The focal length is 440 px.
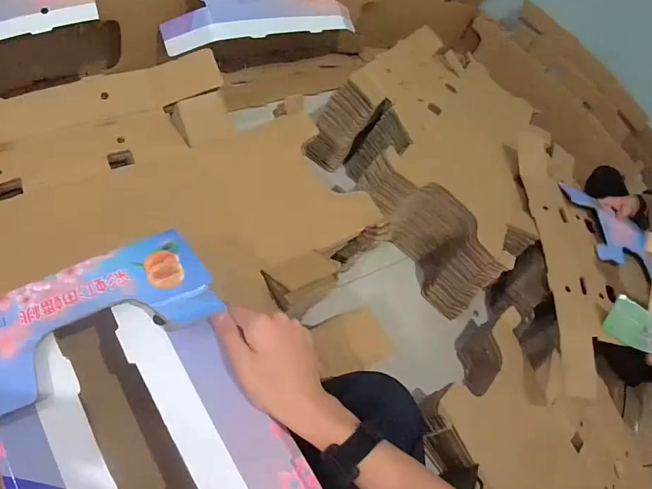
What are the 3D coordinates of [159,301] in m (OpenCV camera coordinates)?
(-0.151, 0.051, 0.375)

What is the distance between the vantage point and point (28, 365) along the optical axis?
29.8 cm

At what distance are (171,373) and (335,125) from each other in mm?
664

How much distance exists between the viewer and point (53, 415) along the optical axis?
289mm

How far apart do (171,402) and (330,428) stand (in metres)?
0.135

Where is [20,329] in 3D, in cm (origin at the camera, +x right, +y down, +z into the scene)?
(-26.7, 7.4, 31.4)

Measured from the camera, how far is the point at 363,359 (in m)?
0.539

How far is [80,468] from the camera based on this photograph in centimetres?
27.3

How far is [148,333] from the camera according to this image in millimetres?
360

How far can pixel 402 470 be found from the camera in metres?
0.327

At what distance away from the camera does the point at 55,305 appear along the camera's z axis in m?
0.342

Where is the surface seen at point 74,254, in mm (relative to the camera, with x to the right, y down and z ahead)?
(-335, 9, 520)

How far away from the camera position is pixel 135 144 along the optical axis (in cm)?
62.5

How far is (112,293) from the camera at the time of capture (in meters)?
0.365

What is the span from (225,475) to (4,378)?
0.677 ft
